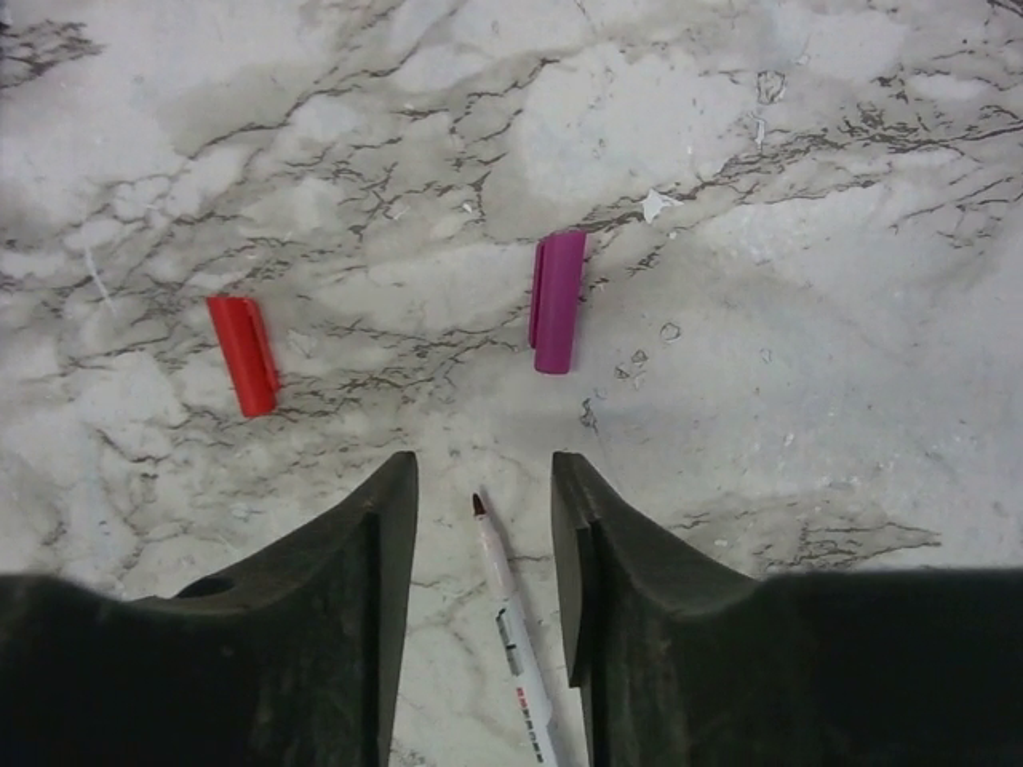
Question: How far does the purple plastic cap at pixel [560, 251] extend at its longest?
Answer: 4.1 cm.

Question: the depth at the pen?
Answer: 21.2 cm.

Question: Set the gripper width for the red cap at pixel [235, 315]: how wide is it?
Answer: 1.4 cm.

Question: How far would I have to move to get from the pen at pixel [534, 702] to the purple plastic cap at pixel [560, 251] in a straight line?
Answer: 14.9 cm.

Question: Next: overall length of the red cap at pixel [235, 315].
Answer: 3.9 cm.

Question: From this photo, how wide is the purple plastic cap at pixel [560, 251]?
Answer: 1.4 cm.

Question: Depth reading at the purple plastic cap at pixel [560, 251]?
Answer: 18.0 cm.

